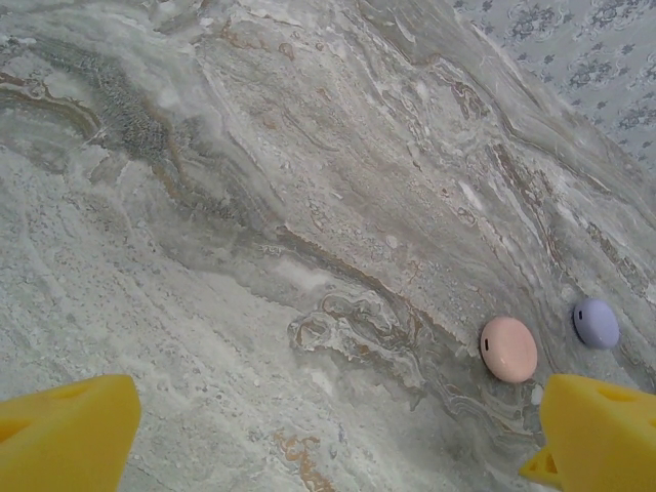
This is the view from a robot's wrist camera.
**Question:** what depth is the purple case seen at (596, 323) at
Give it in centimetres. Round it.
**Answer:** 37cm

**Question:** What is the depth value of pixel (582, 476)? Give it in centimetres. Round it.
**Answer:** 7cm

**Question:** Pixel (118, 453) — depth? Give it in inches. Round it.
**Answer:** 3in

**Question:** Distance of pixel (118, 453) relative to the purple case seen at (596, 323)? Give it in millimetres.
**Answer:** 410mm

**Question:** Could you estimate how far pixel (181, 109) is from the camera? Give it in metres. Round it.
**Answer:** 0.25m

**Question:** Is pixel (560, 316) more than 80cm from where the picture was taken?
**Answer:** no

